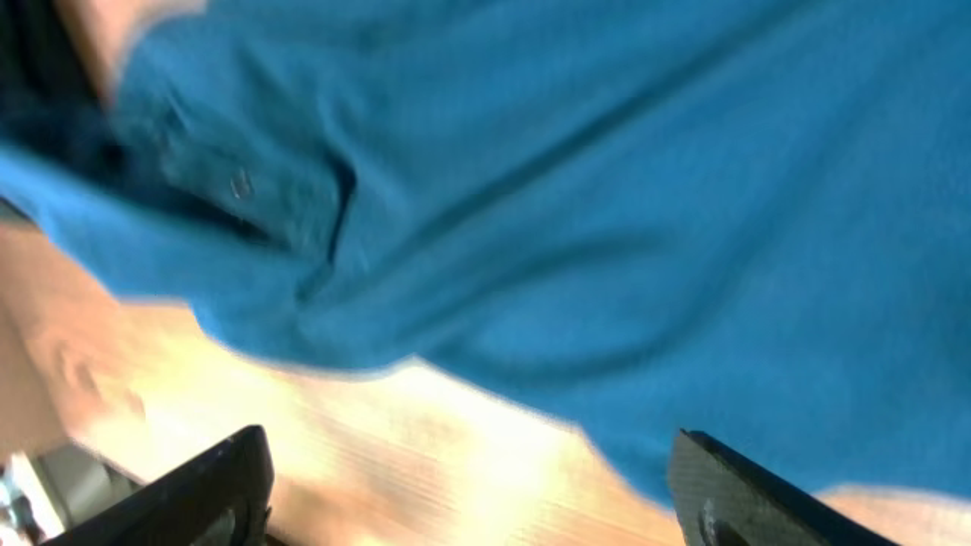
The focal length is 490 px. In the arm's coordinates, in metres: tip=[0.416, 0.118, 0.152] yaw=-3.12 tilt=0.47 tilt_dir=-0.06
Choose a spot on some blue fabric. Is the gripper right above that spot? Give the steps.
Blue fabric: pixel (615, 199)
Going straight down, the gripper lands at: (640, 228)
Error right in the image ≈ -0.013 m
Error up in the image ≈ 0.012 m
Image right, in the arm's axes = (cos(yaw), sin(yaw)) = (cos(-3.12), sin(-3.12)) = (-1.000, -0.022)
Image up, in the arm's axes = (-sin(yaw), cos(yaw)) = (0.022, -1.000)
Move = error right × image right + error up × image up = -0.013 × (-1.000, -0.022) + 0.012 × (0.022, -1.000) = (0.013, -0.012) m
Goal = tip + move = (0.416, 0.118) + (0.013, -0.012) = (0.429, 0.106) m
Length of the move = √(0.013² + (-0.012)²) = 0.018 m
Lined up (within 0.02 m)? 0.018 < 0.02, so yes
